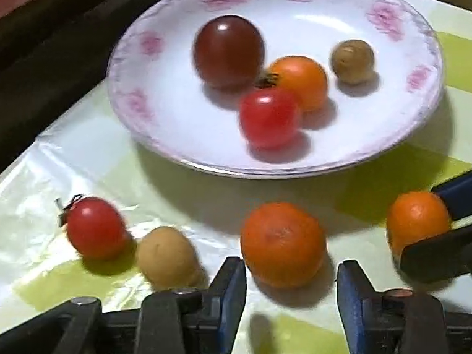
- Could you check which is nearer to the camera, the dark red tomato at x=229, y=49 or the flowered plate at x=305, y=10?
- The dark red tomato is nearer the lens.
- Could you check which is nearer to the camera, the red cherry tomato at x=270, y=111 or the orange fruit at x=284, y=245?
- The orange fruit is nearer the lens.
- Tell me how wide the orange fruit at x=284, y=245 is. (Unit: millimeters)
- My estimate is 33mm.
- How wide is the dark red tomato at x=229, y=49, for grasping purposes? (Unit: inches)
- Something like 1.5in.
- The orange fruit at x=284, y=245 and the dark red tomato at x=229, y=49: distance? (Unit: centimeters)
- roughly 11.8cm
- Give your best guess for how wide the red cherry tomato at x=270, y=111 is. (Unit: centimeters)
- The red cherry tomato at x=270, y=111: about 3.0cm.
